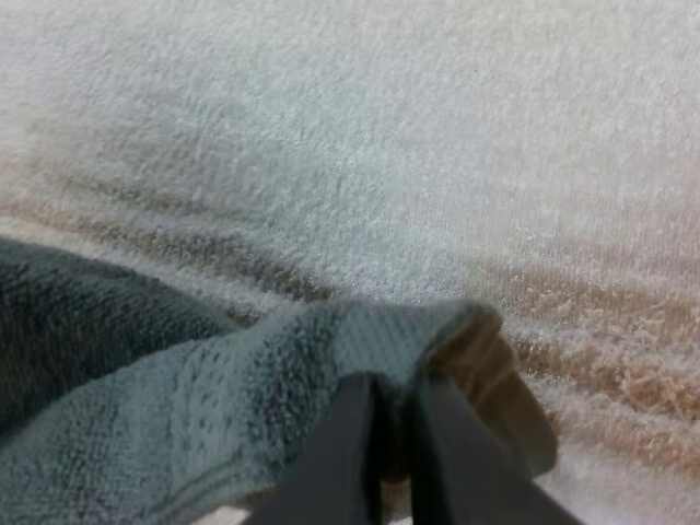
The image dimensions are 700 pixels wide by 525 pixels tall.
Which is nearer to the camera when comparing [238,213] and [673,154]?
[673,154]

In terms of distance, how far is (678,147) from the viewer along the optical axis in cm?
34.3

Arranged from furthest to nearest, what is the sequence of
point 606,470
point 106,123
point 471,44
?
1. point 106,123
2. point 471,44
3. point 606,470

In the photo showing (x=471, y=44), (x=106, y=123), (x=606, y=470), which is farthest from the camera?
(x=106, y=123)

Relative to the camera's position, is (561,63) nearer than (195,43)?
Yes

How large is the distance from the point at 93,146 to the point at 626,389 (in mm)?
366

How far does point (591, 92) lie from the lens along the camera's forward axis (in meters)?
0.36

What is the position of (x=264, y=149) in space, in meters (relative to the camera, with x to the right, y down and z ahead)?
(-0.059, -0.077, 0.416)

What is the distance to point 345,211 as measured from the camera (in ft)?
1.29

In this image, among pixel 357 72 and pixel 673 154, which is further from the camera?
pixel 357 72

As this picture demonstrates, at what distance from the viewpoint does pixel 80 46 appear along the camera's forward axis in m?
0.47

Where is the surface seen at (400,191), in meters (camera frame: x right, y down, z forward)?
(0.025, -0.047, 0.384)

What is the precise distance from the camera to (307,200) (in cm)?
40.1

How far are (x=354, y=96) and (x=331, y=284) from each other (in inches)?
4.54

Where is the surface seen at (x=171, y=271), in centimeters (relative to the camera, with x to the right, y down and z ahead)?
(-11.8, -0.1, 42.2)

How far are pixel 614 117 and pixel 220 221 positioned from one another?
0.23 m

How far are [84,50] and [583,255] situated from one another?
36.5 centimetres

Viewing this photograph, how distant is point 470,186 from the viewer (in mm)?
372

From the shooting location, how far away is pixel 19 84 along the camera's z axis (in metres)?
0.49

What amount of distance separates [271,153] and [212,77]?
71 mm

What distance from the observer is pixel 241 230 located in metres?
0.41

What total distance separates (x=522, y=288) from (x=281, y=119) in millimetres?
181

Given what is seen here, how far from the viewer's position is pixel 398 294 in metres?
0.38
